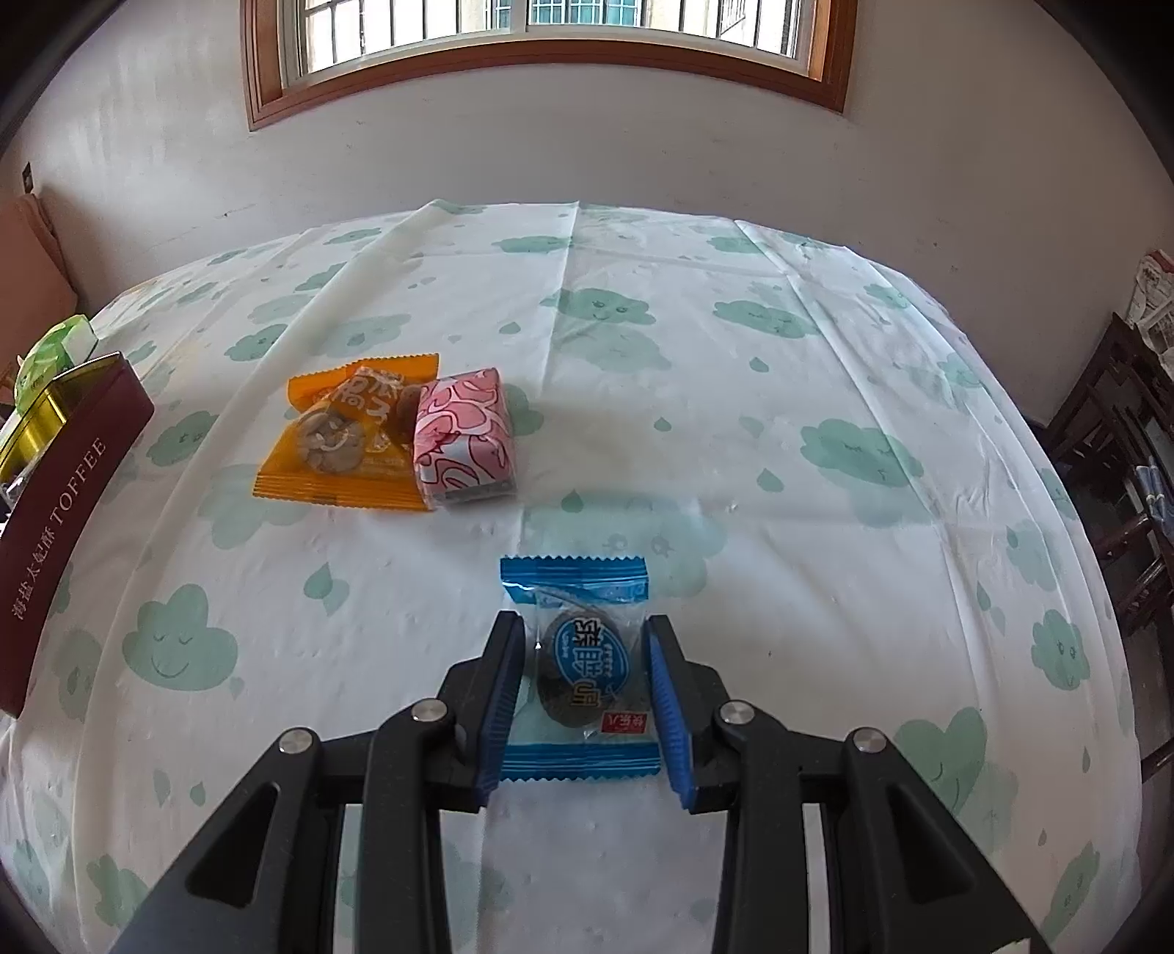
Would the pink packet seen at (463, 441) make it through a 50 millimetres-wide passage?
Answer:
yes
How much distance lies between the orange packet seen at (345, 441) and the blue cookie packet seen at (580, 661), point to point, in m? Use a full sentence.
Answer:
In the real scene, the orange packet seen at (345, 441) and the blue cookie packet seen at (580, 661) are separated by 0.111 metres, point to point.
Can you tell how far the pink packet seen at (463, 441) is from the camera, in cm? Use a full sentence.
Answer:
In camera coordinates, the pink packet seen at (463, 441) has a depth of 14.3 centimetres.
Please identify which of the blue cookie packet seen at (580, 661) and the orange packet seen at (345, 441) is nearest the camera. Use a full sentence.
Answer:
Looking at the blue cookie packet seen at (580, 661) and the orange packet seen at (345, 441), the camera sits closer to the blue cookie packet.
